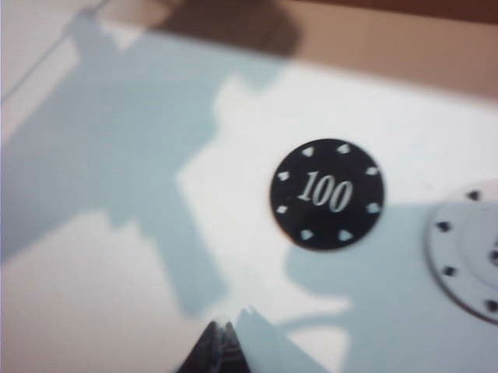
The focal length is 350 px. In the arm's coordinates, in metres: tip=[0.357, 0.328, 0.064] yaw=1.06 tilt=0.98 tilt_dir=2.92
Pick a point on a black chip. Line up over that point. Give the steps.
Black chip: pixel (327, 188)
Where the gripper would land: (255, 323)
Gap right in the image ≈ 0.026 m
Gap up in the image ≈ 0.043 m
Image right, in the arm's axes = (cos(yaw), sin(yaw)) = (cos(1.06), sin(1.06)) = (0.489, 0.872)
Image up, in the arm's axes = (-sin(yaw), cos(yaw)) = (-0.872, 0.489)
Move = gap right * image right + gap up * image up = 0.026 * (0.489, 0.872) + 0.043 * (-0.872, 0.489) = (-0.025, 0.044) m
Target = tip + move = (0.357, 0.328) + (-0.025, 0.044) = (0.332, 0.372) m
Distance to move = sqrt((-0.025)^2 + 0.044^2) = 0.051 m
Lined up before moving (within 0.02 m)? 0.051 >= 0.02, so no
